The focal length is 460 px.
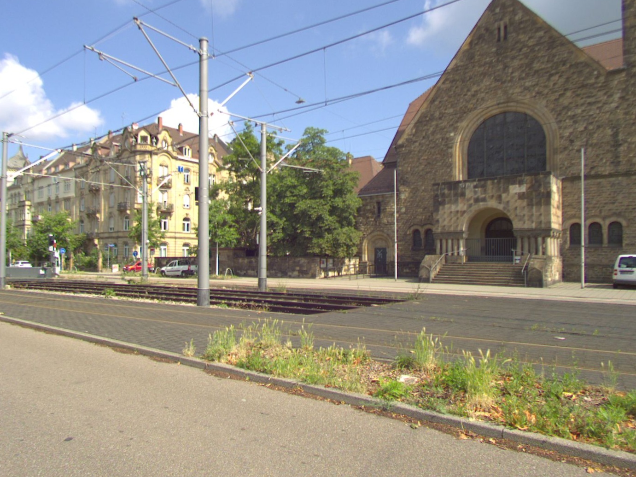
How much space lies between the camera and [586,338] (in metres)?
7.87

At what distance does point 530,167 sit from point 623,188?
5724 millimetres

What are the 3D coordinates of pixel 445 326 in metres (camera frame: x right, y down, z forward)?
(2.41, 1.64, 9.06)

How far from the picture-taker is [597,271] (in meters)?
31.3

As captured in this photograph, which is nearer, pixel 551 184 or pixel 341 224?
pixel 551 184

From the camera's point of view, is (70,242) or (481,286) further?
(70,242)

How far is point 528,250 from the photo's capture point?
30497 mm

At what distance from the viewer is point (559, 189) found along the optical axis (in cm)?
3216

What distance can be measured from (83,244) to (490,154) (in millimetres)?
58246

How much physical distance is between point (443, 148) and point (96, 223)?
52.9 metres

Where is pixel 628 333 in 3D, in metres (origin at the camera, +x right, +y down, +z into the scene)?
(5.31, 1.60, 8.51)

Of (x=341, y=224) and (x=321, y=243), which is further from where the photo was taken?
(x=341, y=224)

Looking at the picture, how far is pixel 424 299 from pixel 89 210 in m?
65.9

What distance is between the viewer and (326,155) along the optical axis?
121ft

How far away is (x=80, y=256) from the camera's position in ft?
221

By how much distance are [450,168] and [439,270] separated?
8933 millimetres

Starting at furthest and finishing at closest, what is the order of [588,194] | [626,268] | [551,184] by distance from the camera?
1. [588,194]
2. [551,184]
3. [626,268]

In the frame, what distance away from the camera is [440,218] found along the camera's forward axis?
33.6 metres

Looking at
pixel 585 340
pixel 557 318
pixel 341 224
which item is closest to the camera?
pixel 585 340

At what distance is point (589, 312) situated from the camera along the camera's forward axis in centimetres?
1227

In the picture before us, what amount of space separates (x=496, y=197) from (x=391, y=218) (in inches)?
388

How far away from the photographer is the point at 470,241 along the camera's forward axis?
35.3 m

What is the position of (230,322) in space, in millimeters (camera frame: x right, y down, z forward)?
(-1813, 1683, 9368)
